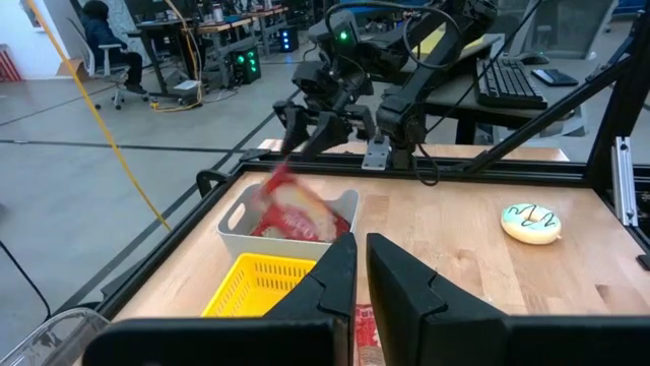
### Which sits in front relative to the camera, point (151, 53) or point (79, 180)?
point (79, 180)

### Which sits closer to the camera, point (215, 85) or point (232, 257), in this frame?
point (232, 257)

### How far into the scene is point (200, 126), counting from the camera (m)?
~3.49 meters

### What's the depth of point (143, 151) in this frame (m)?
~3.02 meters

### What's the depth of point (613, 288) in this frame (m)?
~0.42 meters

